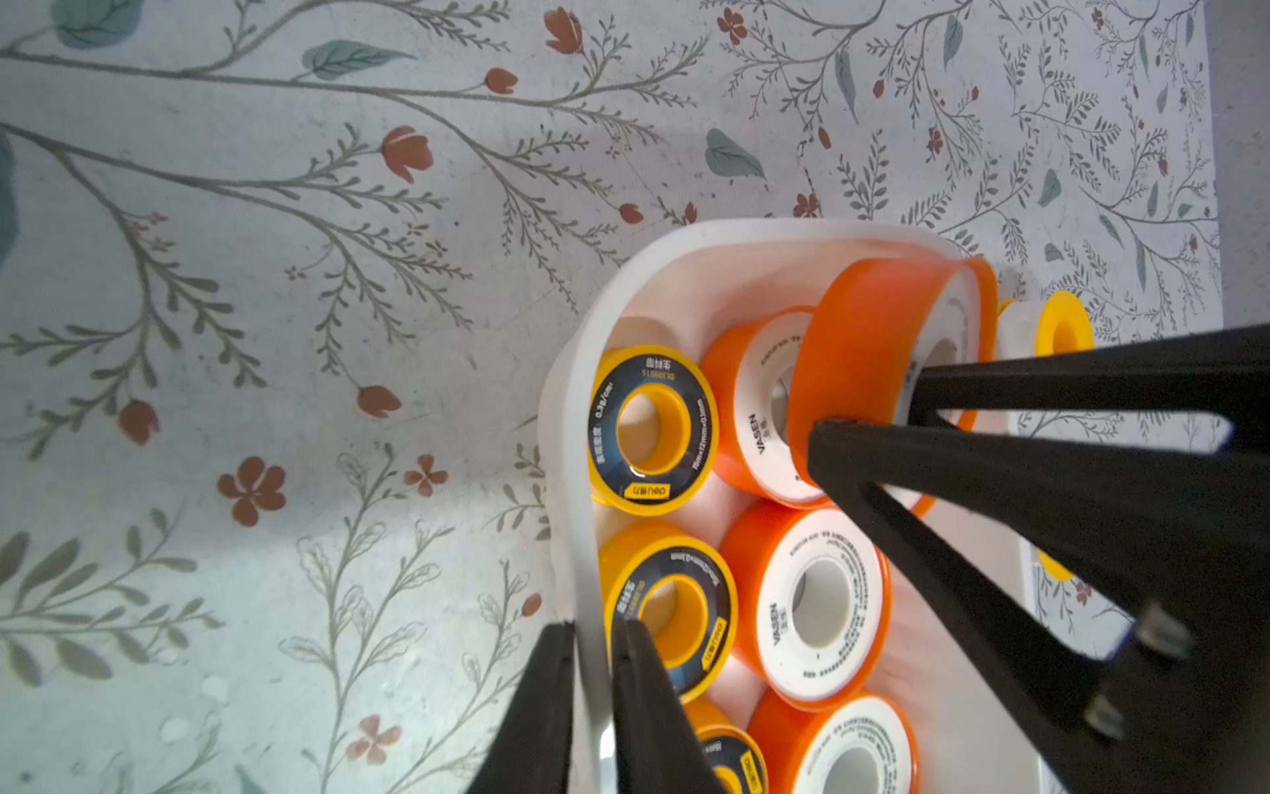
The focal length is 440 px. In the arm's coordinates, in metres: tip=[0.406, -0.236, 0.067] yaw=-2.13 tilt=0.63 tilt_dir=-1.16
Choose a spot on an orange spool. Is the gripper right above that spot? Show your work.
Orange spool: at (897, 312)
Where the gripper would land: (534, 553)
Offset right in the picture ≈ 0.069 m
Offset up in the picture ≈ 0.069 m
Picture right, in the arm's axes = (cos(yaw), sin(yaw)) = (cos(-2.13), sin(-2.13)) = (-0.531, -0.848)
Picture up, in the arm's axes = (-sin(yaw), cos(yaw)) = (0.848, -0.531)
Move = offset right · picture right + offset up · picture up = 0.069 · (-0.531, -0.848) + 0.069 · (0.848, -0.531) = (0.022, -0.095) m
Goal = tip + move = (0.406, -0.236) + (0.022, -0.095) = (0.428, -0.331) m
Length of the move = √(0.022² + (-0.095)²) = 0.098 m
Lined up (within 0.02 m)? 0.098 ≥ 0.02, so no
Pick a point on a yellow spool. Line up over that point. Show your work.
Yellow spool: at (655, 558)
Where the gripper would land: (534, 553)
Offset right in the picture ≈ 0.033 m
Offset up in the picture ≈ 0.002 m
Picture right, in the arm's axes = (cos(yaw), sin(yaw)) = (cos(-2.13), sin(-2.13)) = (-0.531, -0.848)
Picture up, in the arm's axes = (-sin(yaw), cos(yaw)) = (0.848, -0.531)
Move = offset right · picture right + offset up · picture up = 0.033 · (-0.531, -0.848) + 0.002 · (0.848, -0.531) = (-0.016, -0.029) m
Goal = tip + move = (0.406, -0.236) + (-0.016, -0.029) = (0.390, -0.265) m
Length of the move = √((-0.016)² + (-0.029)²) = 0.033 m
Lined up before moving (within 0.02 m)? 0.033 ≥ 0.02, so no
